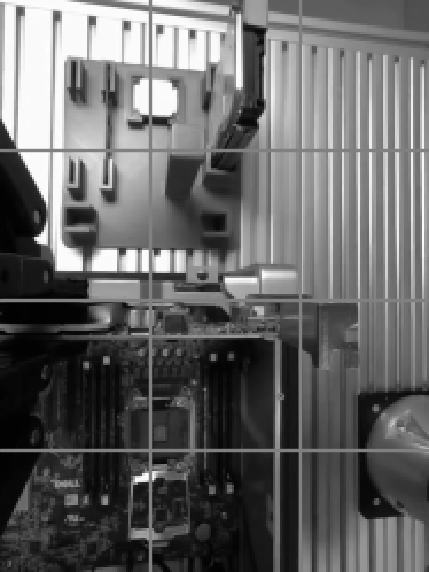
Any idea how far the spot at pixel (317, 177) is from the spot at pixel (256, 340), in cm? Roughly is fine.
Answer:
24 centimeters.
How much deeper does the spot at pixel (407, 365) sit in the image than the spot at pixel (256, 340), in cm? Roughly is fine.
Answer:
12 centimeters.
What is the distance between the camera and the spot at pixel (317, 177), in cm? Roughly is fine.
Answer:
46 centimeters.
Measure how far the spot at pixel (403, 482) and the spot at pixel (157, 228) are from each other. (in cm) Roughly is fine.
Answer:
41 centimeters.
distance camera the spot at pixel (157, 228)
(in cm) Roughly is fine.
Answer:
42 centimeters.
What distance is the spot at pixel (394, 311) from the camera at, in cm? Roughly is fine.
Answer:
47 centimeters.
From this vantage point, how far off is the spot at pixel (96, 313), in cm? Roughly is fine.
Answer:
13 centimeters.
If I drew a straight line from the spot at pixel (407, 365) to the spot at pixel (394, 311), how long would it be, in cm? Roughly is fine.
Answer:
7 centimeters.
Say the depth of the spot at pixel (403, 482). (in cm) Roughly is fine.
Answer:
39 centimeters.
